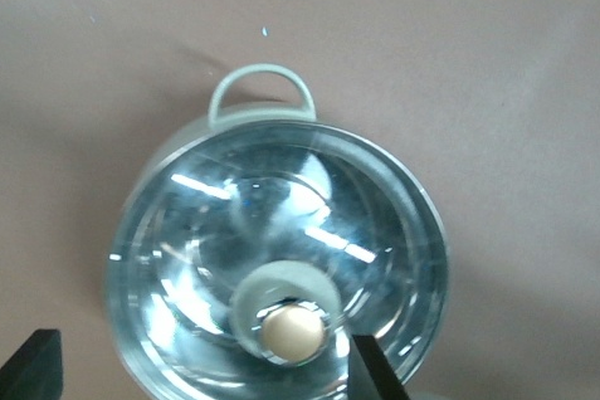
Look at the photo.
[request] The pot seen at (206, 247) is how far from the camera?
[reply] approx. 43 cm
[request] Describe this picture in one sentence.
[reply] A light-coloured pot with a shiny see-through lid sits on a brown surface, with dark gripper fingers at the bottom of the view.
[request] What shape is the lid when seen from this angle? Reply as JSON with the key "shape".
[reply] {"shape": "round"}
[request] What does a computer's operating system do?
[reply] It manages the computer's hardware and lets other programs run.
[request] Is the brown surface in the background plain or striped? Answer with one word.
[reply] Plain
